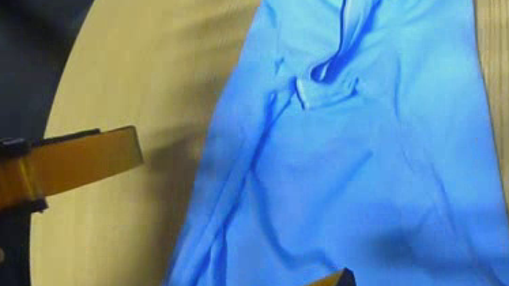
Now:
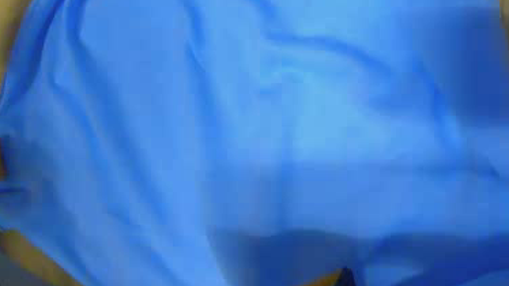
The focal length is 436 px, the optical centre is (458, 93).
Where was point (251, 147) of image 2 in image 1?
out of view
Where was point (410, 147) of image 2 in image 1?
out of view
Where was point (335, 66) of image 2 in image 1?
out of view
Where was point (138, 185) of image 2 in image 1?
out of view
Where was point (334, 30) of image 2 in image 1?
out of view
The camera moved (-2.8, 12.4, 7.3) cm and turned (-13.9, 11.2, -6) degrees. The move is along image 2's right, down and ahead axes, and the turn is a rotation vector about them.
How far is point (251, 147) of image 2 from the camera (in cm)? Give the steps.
Same point in image 1: out of view, so can't triangulate
Estimated depth ≈ 14.9 cm
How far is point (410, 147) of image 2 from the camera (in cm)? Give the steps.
Same point in image 1: out of view, so can't triangulate
Estimated depth ≈ 14.7 cm
